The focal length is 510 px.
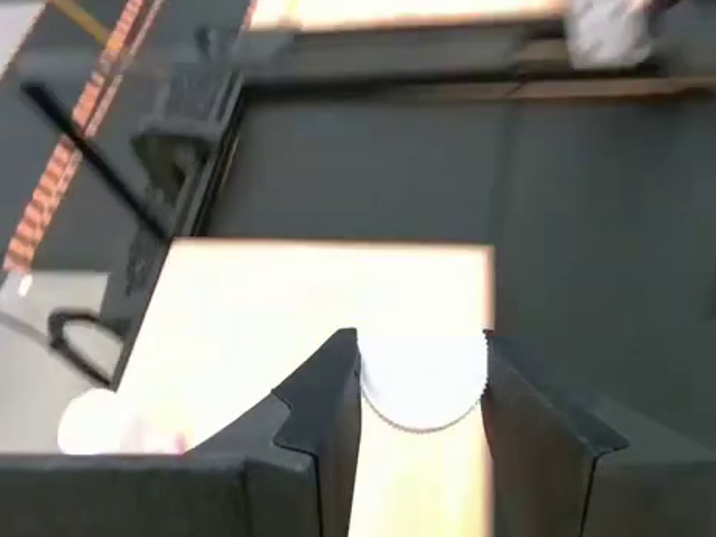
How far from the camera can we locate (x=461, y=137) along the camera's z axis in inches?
15.47

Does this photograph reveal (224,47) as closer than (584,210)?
No

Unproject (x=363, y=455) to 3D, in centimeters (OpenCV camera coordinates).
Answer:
(0.3, 8.8, 23.5)

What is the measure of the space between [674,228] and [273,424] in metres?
0.341

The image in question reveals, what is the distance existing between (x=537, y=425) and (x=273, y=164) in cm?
36.3

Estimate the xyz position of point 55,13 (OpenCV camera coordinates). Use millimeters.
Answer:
(-1336, -1128, 2257)

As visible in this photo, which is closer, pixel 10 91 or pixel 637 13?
pixel 637 13

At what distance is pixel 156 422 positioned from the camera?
26.0 cm

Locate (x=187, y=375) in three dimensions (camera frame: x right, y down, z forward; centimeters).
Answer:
(-9.1, 5.8, 27.2)

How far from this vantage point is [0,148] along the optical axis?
181.3 centimetres

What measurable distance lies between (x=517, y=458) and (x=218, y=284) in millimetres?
246

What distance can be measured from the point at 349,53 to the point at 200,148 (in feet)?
0.523

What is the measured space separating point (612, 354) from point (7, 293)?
1659 millimetres

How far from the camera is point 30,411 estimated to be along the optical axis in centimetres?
126.4

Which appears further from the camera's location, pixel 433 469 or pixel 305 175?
pixel 305 175

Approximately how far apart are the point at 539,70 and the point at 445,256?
0.702ft

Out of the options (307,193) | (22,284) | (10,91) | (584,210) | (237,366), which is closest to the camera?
(237,366)

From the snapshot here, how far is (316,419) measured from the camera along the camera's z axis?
69 mm

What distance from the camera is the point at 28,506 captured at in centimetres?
3.6

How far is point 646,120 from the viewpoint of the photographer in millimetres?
373

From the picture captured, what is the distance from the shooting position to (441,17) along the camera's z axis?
45.6 cm

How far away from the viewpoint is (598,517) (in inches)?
2.26

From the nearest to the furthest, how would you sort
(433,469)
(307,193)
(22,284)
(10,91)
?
(433,469) < (307,193) < (22,284) < (10,91)
